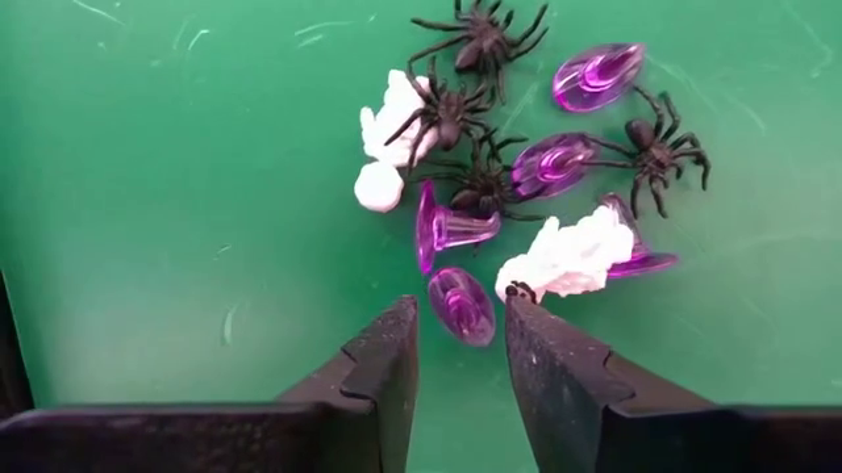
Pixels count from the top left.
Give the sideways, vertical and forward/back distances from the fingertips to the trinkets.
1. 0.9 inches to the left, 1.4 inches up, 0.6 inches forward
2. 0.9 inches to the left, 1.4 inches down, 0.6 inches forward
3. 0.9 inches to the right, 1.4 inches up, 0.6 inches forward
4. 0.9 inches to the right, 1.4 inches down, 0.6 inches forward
3
